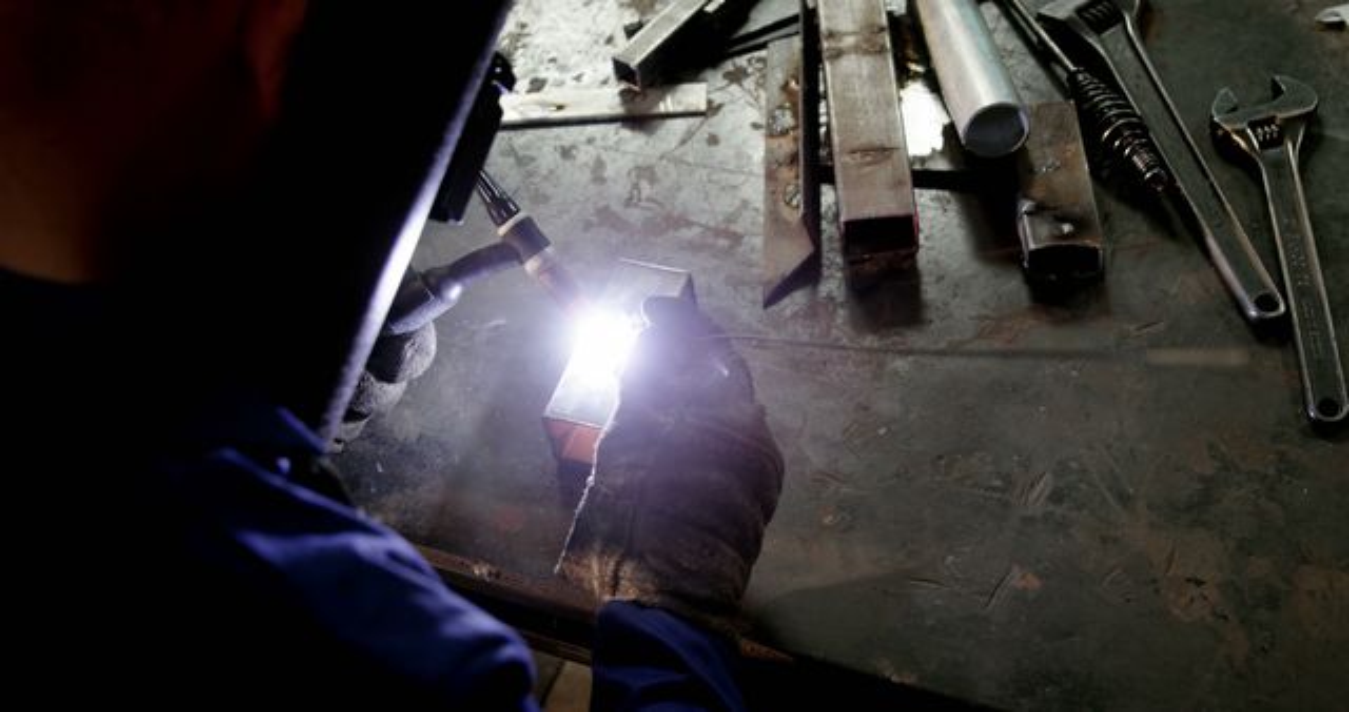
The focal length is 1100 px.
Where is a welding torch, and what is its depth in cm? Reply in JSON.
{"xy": [481, 264], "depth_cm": 66.4}
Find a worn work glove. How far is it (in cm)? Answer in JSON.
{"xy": [677, 475], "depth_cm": 54.8}
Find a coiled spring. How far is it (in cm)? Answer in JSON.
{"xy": [1118, 131], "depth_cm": 74.2}
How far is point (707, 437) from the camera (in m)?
0.553
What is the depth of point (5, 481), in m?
0.361
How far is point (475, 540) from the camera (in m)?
0.660
